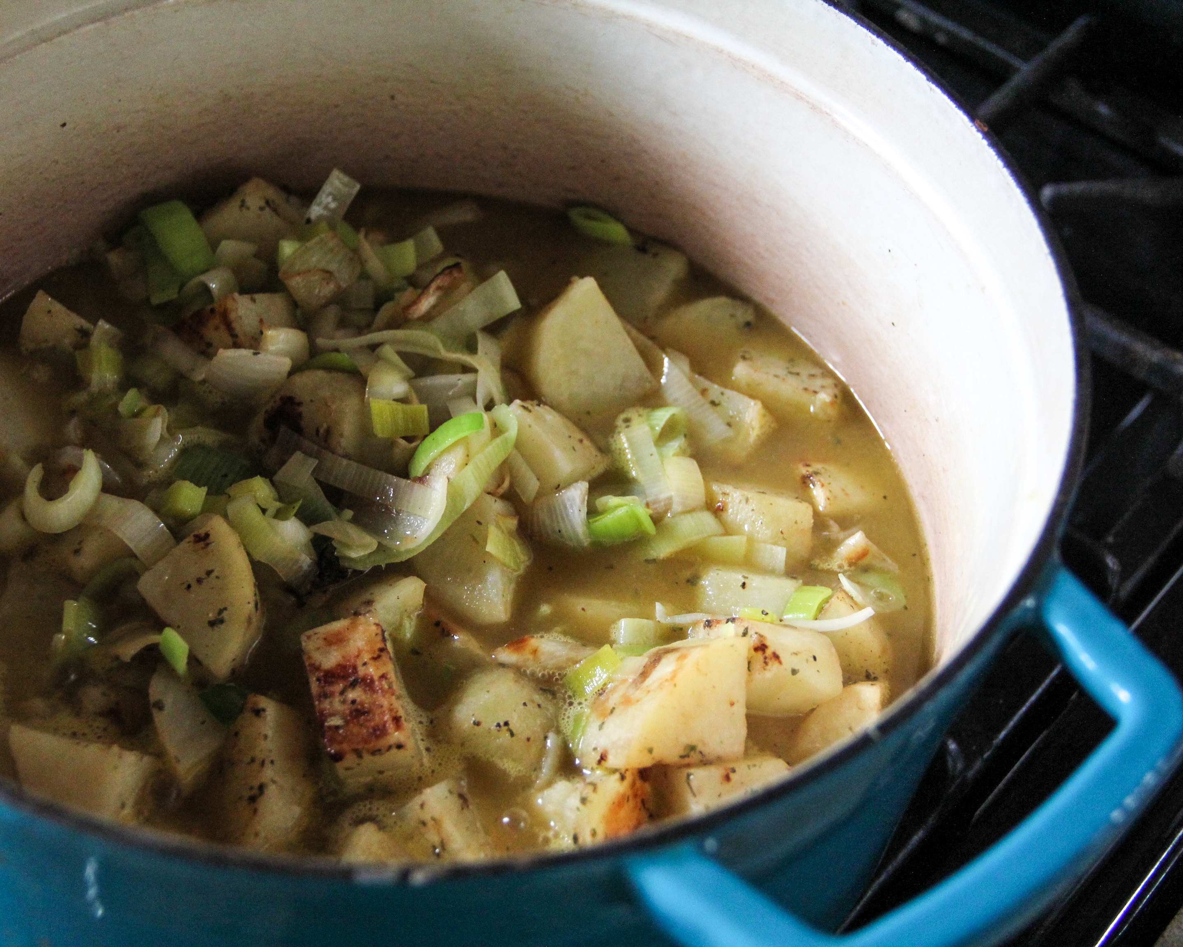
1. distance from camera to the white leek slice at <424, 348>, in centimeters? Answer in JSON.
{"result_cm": 40}
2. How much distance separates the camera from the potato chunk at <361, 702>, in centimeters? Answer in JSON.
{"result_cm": 34}
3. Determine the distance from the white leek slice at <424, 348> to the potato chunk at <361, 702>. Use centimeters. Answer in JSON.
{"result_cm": 10}
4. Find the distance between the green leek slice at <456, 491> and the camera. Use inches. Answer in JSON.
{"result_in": 15}
